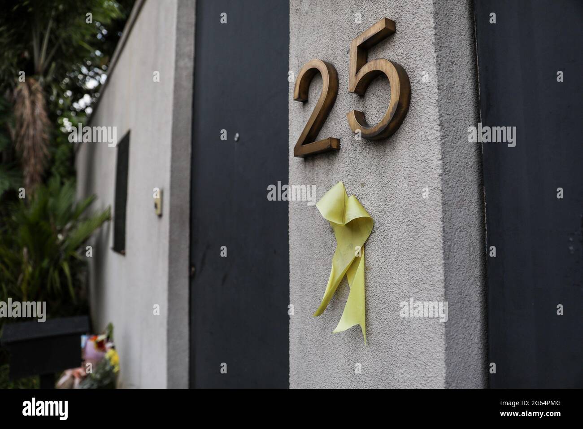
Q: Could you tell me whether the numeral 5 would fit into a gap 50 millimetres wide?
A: No.
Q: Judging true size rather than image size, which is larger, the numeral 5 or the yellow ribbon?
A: The yellow ribbon.
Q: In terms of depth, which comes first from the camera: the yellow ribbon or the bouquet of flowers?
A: The yellow ribbon.
